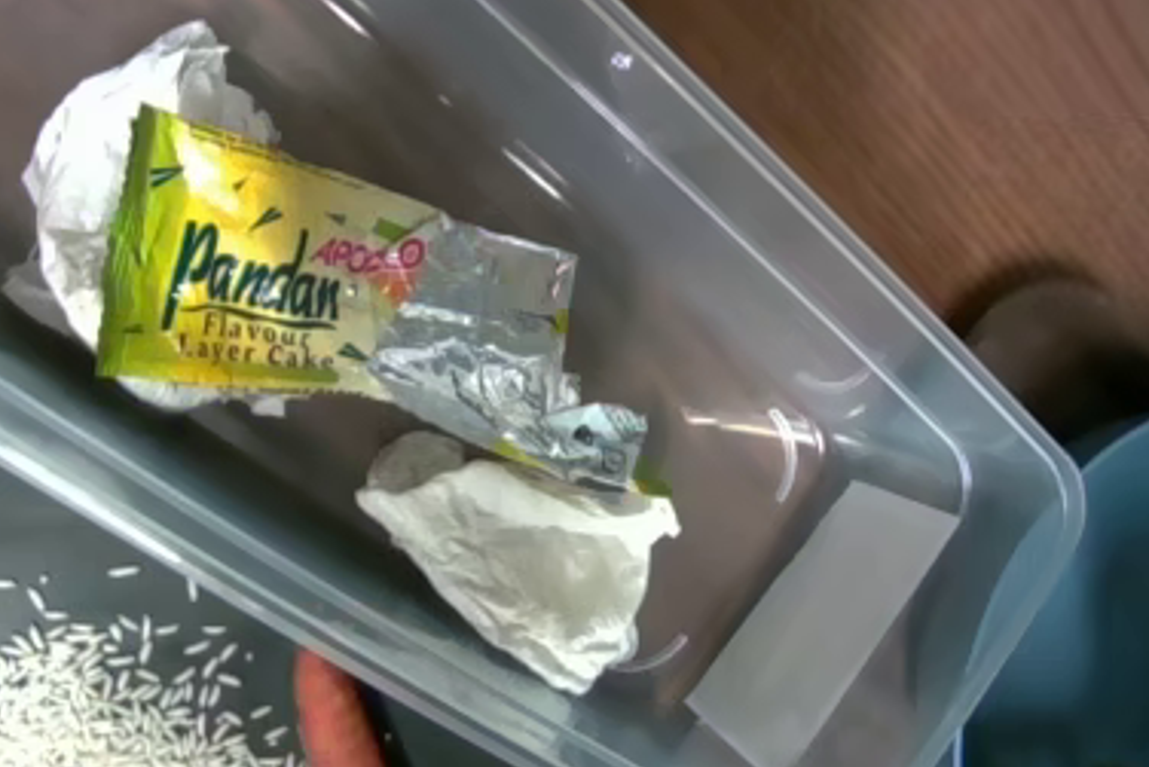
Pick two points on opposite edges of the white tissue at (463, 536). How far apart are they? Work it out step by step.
True size ≈ 8.2 cm
Endpoints: (357, 496), (640, 604)
Size in pixels = √((640 − 357)² + (604 − 496)²) = 303 px
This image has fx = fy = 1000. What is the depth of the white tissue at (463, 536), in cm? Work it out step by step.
Depth = focal length × true size / size in pixels = 1000 × 8.2 / 303 = 27.1 cm
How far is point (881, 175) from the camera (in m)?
0.327
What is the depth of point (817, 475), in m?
0.332
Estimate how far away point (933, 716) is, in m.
0.252
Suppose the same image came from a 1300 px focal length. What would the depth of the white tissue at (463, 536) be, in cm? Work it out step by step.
Depth = focal length × true size / size in pixels = 1300 × 8.2 / 303 = 35.2 cm
